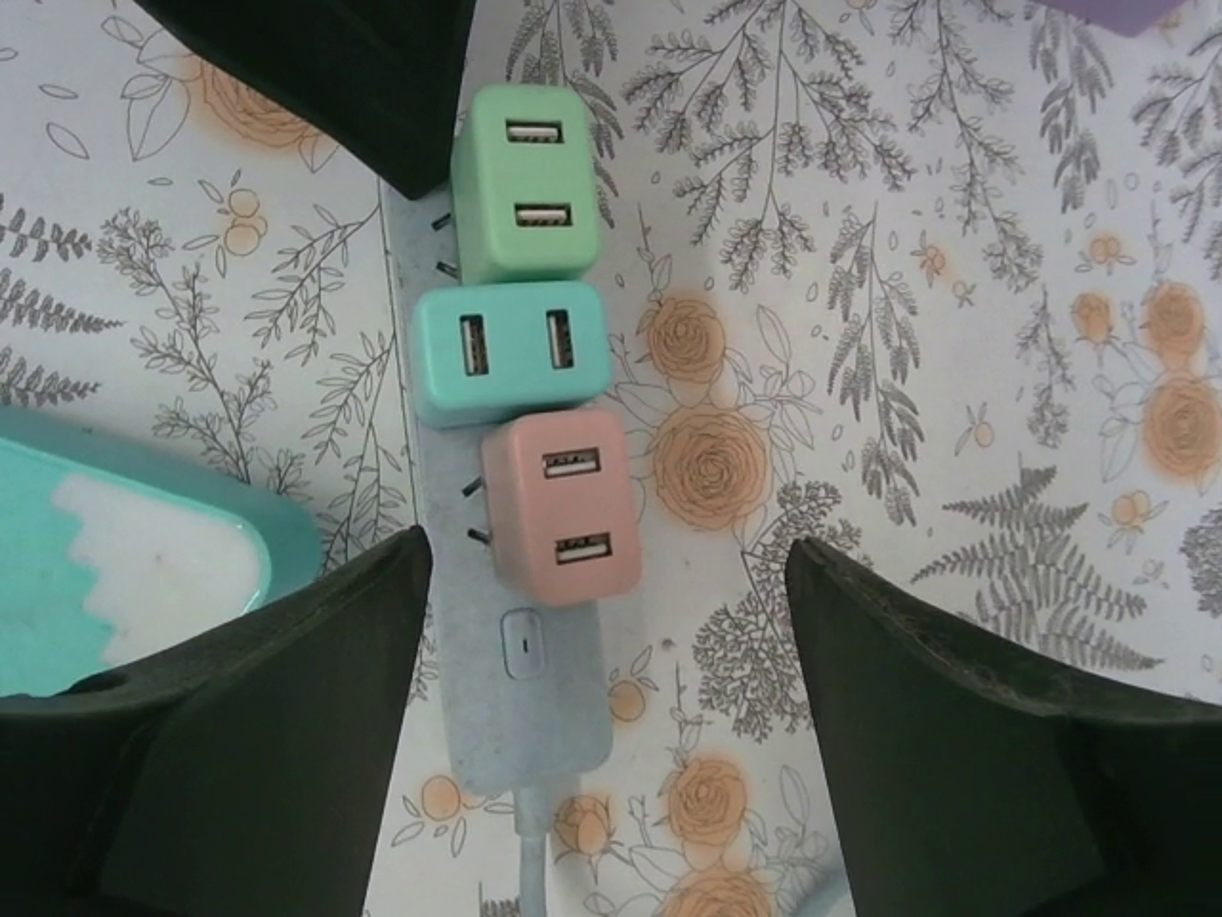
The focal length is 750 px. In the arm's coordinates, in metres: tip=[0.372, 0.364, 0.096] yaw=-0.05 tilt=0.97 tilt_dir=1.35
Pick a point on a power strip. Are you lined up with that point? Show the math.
Power strip: at (501, 717)
Spot straight below the gripper: (592, 549)
Error right in the image: about -0.014 m
Error up in the image: about -0.046 m
Image right, in the arm's axes = (cos(yaw), sin(yaw)) = (cos(-0.05), sin(-0.05)) = (0.999, -0.050)
Image up, in the arm's axes = (-sin(yaw), cos(yaw)) = (0.050, 0.999)
Move = error right * image right + error up * image up = -0.014 * (0.999, -0.050) + (-0.046) * (0.050, 0.999) = (-0.016, -0.045) m
Goal = tip + move = (0.372, 0.364) + (-0.016, -0.045) = (0.356, 0.319) m
Distance to move = sqrt((-0.016)^2 + (-0.045)^2) = 0.048 m
Lined up (within 0.02 m)? 0.048 >= 0.02, so no
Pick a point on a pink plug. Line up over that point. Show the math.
Pink plug: at (558, 505)
Spot straight below the gripper: (592, 549)
Error right in the image: about -0.007 m
Error up in the image: about 0.009 m
Image right, in the arm's axes = (cos(yaw), sin(yaw)) = (cos(-0.05), sin(-0.05)) = (0.999, -0.050)
Image up, in the arm's axes = (-sin(yaw), cos(yaw)) = (0.050, 0.999)
Move = error right * image right + error up * image up = -0.007 * (0.999, -0.050) + 0.009 * (0.050, 0.999) = (-0.007, 0.009) m
Goal = tip + move = (0.372, 0.364) + (-0.007, 0.009) = (0.365, 0.373) m
Distance to move = sqrt((-0.007)^2 + 0.009^2) = 0.011 m
Lined up already (within 0.02 m)? 0.011 < 0.02, so yes
